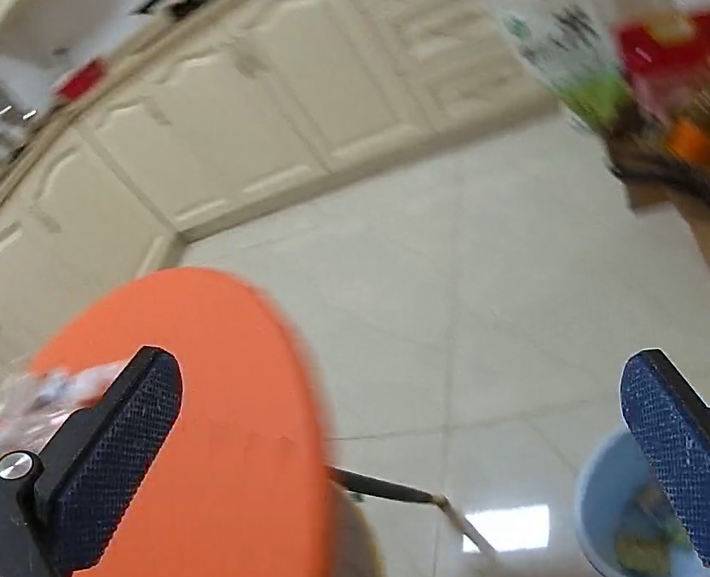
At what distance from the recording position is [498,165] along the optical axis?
1489 mm

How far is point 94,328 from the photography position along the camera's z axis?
552 mm

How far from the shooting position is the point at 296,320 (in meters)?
1.53

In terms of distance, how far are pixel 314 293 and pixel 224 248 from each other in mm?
631

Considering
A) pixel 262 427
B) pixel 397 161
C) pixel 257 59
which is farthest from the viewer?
pixel 397 161

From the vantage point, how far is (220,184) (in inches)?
76.17

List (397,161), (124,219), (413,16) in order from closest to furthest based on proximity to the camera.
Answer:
(413,16) < (397,161) < (124,219)

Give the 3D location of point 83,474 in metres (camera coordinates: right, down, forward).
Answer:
(-0.047, 0.034, 0.079)

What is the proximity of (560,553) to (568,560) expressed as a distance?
2.0 centimetres

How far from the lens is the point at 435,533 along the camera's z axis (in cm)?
92.5

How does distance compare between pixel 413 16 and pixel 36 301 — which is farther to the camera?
pixel 36 301

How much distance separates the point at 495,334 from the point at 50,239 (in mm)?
1515

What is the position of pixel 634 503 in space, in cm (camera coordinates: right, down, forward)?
(41.8, 35.1, 68.6)

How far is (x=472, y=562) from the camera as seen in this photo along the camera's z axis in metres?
0.85

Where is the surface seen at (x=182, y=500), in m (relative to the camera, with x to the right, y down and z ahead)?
(-0.114, 0.143, 0.317)

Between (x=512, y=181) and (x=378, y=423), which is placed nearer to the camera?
(x=378, y=423)

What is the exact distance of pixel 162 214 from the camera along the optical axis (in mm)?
2119

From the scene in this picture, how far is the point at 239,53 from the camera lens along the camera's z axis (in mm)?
1479

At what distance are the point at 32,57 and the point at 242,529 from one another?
2.80 m

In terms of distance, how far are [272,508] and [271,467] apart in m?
0.03

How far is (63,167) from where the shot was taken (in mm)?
1744

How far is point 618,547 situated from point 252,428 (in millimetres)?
631

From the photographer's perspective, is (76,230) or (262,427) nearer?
(262,427)
